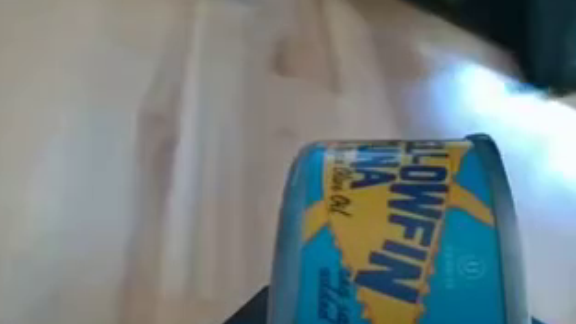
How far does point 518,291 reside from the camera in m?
0.073

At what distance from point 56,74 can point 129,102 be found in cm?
2.9

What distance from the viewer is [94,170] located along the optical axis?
211mm

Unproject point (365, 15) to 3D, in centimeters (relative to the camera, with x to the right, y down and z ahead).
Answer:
(5.7, -10.5, 43.7)

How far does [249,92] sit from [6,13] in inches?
4.19

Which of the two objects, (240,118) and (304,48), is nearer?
(240,118)

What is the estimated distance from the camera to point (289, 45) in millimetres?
348

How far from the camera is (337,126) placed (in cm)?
30.8

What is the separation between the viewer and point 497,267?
0.074 metres

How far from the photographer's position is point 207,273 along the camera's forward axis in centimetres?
19.9

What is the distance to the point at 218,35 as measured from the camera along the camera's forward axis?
31.7 cm

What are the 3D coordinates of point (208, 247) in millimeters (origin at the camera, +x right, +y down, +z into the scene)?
(-27, 30, 209)

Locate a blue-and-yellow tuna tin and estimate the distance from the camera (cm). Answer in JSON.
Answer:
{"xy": [403, 300], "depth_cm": 7.4}

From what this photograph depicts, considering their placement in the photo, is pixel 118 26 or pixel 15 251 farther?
pixel 118 26

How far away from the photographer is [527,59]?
0.147 metres

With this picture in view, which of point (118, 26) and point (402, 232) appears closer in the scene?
point (402, 232)

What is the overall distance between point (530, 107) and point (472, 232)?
1.369 feet

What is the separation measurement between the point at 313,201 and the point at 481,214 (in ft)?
0.076
